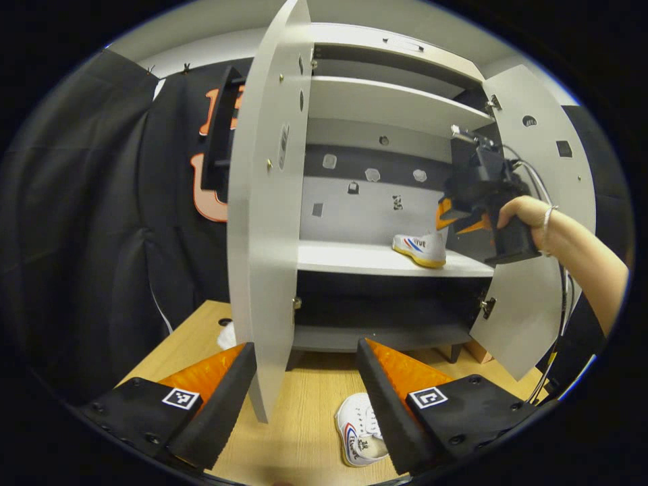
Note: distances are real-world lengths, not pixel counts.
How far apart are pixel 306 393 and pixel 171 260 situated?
0.742 m

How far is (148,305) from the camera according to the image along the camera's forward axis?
0.640 metres

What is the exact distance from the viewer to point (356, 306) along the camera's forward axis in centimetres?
59.8

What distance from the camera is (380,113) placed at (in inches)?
20.90

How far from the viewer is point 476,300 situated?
1.460 feet

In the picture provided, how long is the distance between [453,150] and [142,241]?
123.7 centimetres

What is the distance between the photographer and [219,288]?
0.787 metres

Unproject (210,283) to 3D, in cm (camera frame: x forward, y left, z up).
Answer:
(78.0, 46.0, -19.0)

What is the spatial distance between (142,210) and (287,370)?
0.848 meters

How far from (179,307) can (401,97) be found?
116.5 centimetres

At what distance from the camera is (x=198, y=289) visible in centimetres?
78.1

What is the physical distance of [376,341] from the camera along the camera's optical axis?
435 millimetres

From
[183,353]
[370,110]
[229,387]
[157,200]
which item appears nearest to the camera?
[229,387]

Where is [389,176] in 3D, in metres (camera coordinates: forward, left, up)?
(0.640, -0.211, 0.240)

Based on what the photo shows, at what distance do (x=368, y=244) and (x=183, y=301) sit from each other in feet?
2.626

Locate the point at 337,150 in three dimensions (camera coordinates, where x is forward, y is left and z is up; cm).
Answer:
(61.4, -4.5, 32.7)

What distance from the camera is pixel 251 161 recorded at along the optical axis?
117 mm

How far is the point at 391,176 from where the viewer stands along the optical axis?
2.101ft

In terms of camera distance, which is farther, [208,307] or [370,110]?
[208,307]

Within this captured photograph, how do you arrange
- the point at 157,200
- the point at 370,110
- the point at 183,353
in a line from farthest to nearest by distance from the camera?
the point at 157,200, the point at 370,110, the point at 183,353

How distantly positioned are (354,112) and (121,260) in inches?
39.92

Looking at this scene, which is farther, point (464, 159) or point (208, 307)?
point (208, 307)

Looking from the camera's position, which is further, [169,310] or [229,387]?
[169,310]
